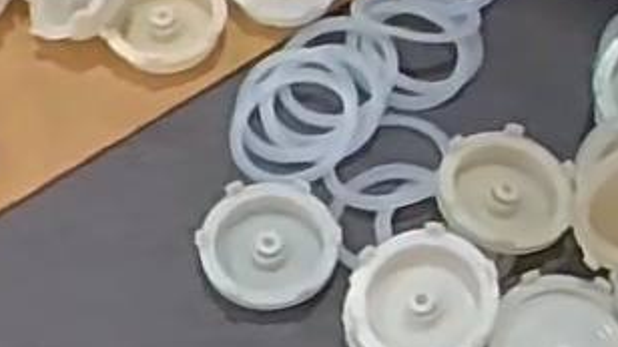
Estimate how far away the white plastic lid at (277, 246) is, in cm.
50.2
